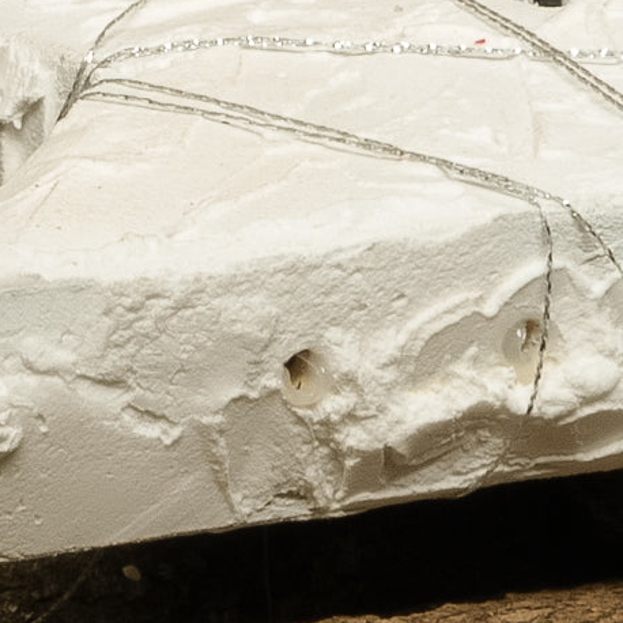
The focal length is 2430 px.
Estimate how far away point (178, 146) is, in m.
0.391
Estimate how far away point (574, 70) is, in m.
0.410
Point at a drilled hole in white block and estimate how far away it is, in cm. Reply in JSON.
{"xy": [523, 347], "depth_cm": 38.0}
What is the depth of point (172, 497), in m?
0.375
